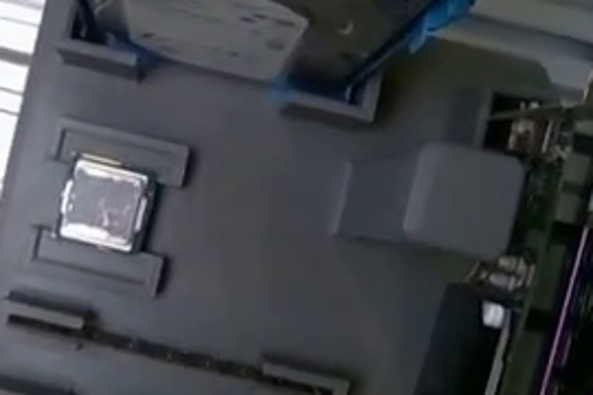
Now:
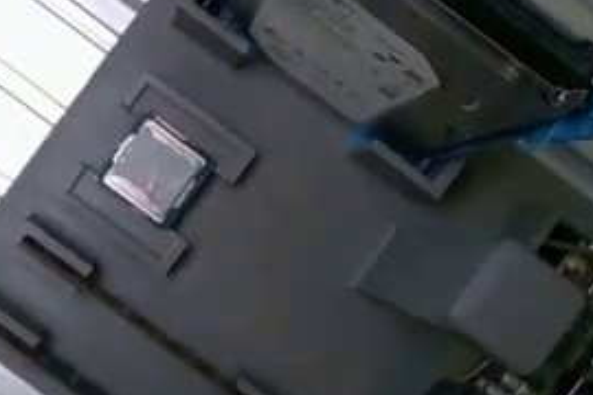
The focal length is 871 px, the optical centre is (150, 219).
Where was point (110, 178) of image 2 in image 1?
[66, 229]
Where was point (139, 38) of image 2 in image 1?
[40, 89]
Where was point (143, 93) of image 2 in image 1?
[64, 138]
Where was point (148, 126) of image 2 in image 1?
[80, 166]
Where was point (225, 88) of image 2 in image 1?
[138, 102]
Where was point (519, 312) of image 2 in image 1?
[465, 204]
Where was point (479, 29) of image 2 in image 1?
out of view
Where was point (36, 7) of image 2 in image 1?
out of view
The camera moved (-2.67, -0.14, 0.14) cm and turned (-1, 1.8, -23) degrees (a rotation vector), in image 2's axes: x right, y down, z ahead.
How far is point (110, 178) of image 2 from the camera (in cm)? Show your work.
Match in image 1: (66, 229)
Lens distortion: small
Corrected for the turn = (66, 229) rotated by (1, -1.8, 23) degrees = (45, 175)
Shift in x = 45 - 110 = -65 px
Pixels from centre = 45 - 150 = -105 px
Depth = (focal length * move right - pixels from centre * move ahead) / shift = (871 * (-2.67) - (-105) * 0.14) / (-65) = (-2325.57 - (-14.7)) / (-65) = -2310.87 / (-65) = 35.6 cm
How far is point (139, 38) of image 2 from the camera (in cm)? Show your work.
Match in image 1: (40, 89)
Lens distortion: small
Corrected for the turn = (40, 89) rotated by (1, -1.8, 23) degrees = (76, 35)
Shift in x = 76 - 139 = -63 px
Pixels from centre = 76 - 150 = -74 px
Depth = (focal length * move right - pixels from centre * move ahead) / shift = (871 * (-2.67) - (-74) * 0.14) / (-63) = (-2325.57 - (-10.36)) / (-63) = -2315.21 / (-63) = 36.7 cm
